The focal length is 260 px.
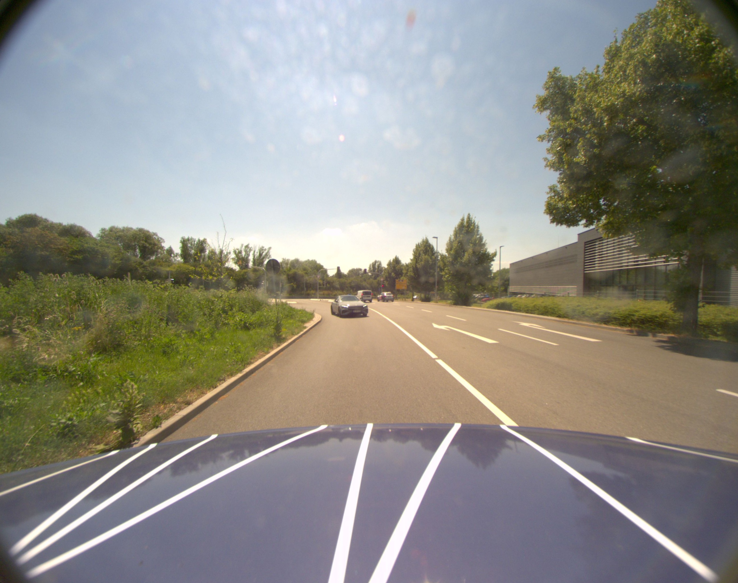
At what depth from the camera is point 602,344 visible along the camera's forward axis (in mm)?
7476

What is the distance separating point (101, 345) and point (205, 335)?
6.82 feet

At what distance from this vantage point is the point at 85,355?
15.9ft

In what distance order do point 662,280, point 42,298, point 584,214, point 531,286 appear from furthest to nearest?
point 531,286 → point 584,214 → point 662,280 → point 42,298

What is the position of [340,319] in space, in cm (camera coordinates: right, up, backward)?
(-190, -159, -1618)

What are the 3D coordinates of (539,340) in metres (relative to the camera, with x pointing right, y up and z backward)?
(5.36, -1.44, -8.19)

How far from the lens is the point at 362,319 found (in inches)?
613

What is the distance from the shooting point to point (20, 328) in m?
5.51

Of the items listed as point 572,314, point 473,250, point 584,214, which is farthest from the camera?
point 473,250

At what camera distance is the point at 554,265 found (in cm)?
5959

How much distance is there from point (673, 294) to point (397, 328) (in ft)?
28.9

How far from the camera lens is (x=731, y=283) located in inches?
822

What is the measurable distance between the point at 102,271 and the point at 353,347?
57.2 metres

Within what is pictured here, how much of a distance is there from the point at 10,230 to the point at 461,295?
83.8 m

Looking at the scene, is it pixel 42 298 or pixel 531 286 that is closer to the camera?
pixel 42 298

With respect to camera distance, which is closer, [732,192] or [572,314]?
[732,192]

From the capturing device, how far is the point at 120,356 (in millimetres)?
5317

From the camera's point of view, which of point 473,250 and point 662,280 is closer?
point 662,280

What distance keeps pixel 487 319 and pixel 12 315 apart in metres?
16.6

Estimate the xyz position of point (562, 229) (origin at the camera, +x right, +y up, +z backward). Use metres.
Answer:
(8.20, 2.79, -11.08)

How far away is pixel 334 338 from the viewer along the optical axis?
974 cm

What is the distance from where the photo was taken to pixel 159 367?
5.09 metres

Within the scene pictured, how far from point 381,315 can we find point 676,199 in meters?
14.3
